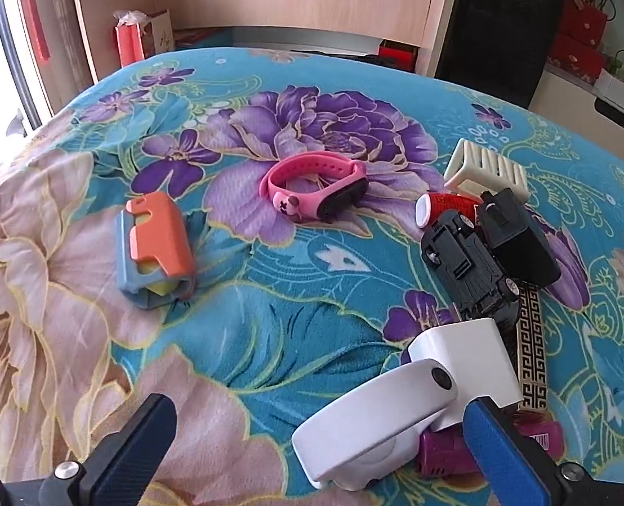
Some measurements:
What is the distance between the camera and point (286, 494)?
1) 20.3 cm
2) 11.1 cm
2
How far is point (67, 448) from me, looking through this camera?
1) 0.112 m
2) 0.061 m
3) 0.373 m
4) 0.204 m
1
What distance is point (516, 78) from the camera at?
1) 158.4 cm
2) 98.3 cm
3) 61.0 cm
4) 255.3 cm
2
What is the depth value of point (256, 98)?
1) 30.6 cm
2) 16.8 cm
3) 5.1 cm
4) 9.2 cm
1
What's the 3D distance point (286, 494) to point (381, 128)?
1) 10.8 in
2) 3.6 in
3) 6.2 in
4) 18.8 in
1
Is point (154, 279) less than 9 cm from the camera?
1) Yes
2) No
2
